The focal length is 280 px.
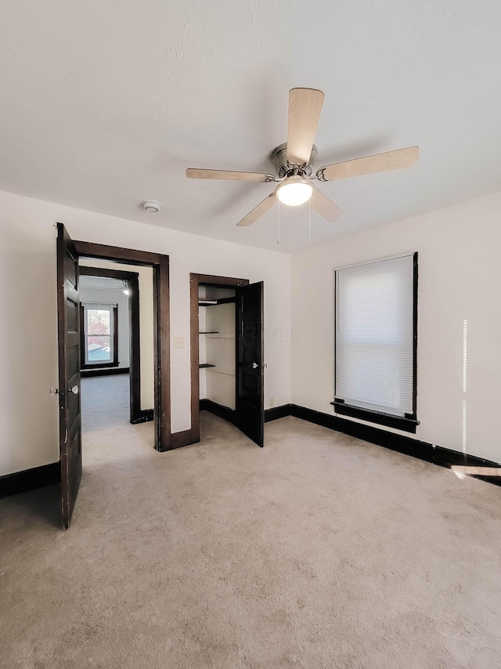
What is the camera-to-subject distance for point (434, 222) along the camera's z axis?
9.29 feet

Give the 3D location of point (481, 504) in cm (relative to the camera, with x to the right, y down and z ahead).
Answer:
(183, 135, 218)

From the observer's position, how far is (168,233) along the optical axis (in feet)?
10.6

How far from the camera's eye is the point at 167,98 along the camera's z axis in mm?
1392

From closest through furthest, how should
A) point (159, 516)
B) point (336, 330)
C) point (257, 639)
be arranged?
point (257, 639) < point (159, 516) < point (336, 330)

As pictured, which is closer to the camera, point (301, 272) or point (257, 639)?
point (257, 639)

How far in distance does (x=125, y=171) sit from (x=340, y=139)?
1.51 metres

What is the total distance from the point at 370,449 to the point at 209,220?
3.17m

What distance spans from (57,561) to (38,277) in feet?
7.16

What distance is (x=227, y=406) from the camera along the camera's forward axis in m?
4.41

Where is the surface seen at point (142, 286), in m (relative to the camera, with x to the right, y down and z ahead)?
(-1.70, -0.75, 4.31)

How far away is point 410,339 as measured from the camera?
3021 millimetres

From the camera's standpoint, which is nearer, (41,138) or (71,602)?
(71,602)

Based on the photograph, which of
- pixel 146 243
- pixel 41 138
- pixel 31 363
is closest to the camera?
pixel 41 138

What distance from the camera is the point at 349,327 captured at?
3.62 metres

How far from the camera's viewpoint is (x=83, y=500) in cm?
227

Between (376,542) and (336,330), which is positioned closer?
(376,542)

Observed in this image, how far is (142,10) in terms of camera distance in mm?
1013

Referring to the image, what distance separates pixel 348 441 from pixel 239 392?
1.57 metres

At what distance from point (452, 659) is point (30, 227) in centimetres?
388

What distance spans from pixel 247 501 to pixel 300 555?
63 centimetres

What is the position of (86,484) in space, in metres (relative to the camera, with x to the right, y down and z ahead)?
(-1.49, 1.36, 2.50)

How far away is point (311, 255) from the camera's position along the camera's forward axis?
161 inches
